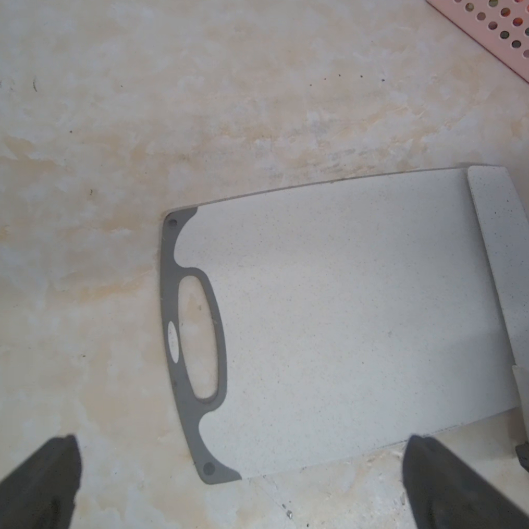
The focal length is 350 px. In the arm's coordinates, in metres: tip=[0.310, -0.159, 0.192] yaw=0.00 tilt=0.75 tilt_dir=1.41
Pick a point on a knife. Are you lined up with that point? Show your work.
Knife: at (504, 253)
Going straight down, the gripper lands at: (193, 378)
Offset right in the picture ≈ 0.276 m
Offset up in the picture ≈ 0.095 m
Picture right, in the arm's axes = (cos(yaw), sin(yaw)) = (cos(0.00), sin(0.00)) = (1.000, 0.000)
Picture up, in the arm's axes = (-sin(yaw), cos(yaw)) = (0.000, 1.000)
Move = offset right × picture right + offset up × picture up = 0.276 × (1.000, 0.000) + 0.095 × (0.000, 1.000) = (0.276, 0.095) m
Target = tip + move = (0.310, -0.159) + (0.276, 0.095) = (0.586, -0.064) m
Distance to move = √(0.276² + 0.095²) = 0.292 m
Lined up (within 0.02 m)? 0.292 ≥ 0.02, so no
